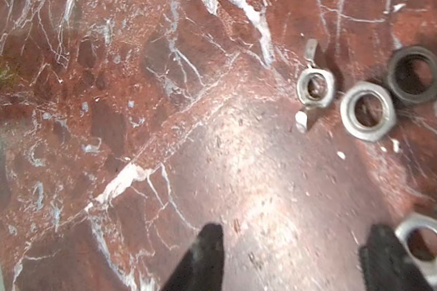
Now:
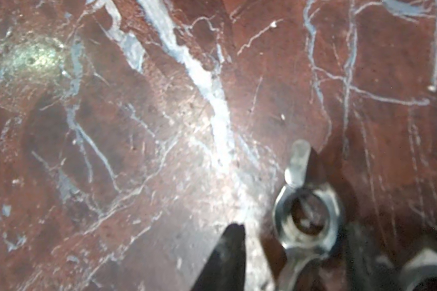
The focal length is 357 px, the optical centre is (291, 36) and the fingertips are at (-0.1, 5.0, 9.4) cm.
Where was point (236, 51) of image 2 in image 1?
out of view
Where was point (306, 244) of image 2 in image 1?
[315, 101]
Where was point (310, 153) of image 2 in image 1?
[316, 48]
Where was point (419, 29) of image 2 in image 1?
out of view
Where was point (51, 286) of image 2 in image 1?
[161, 144]
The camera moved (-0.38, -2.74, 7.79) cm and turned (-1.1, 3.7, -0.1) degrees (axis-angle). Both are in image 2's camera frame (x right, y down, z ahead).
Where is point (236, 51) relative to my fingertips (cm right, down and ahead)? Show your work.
Match in image 1: out of view, so can't triangulate
Depth ≈ 11.7 cm
Right of the camera = (x - centre x) × depth / focal length = (236 - 291) × 11.7 / 357 = -1.8 cm
Down from the camera = (y - centre y) × depth / focal length = (51 - 36) × 11.7 / 357 = 0.5 cm
From the fingertips = (right, down, depth) - fingertips = (-1.8, 0.5, 11.7) - (-0.1, 5.0, 9.4) = (-1.7, -4.5, 2.3) cm
Is that point where the fingertips would close? no
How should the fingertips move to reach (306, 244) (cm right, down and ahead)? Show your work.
Match in image 1: (315, 101)
Lens distortion: small
With the camera's turn undone = (315, 101) rotated by (1.1, -3.7, 0.1) degrees = (292, 94)
Disparity in y = 94 - 244 = -150 px
Pixels from centre = 94 - 36 = 58 px
Depth = (focal length × move down - pixels from centre × move ahead) / disparity = (357 × (-2.74) - 58 × 7.79) / (-150) = (-978.18 - 451.82) / (-150) = -1430 / (-150) = 9.5 cm
Right of the camera ≈ 0.4 cm
Down from the camera ≈ 5.2 cm
From the fingertips = (right, down, depth) - fingertips = (0.4, 5.2, 9.5) - (-0.1, 5.0, 9.4) = (0.5, 0.2, 0.1) cm
Is that point where the fingertips would close? yes
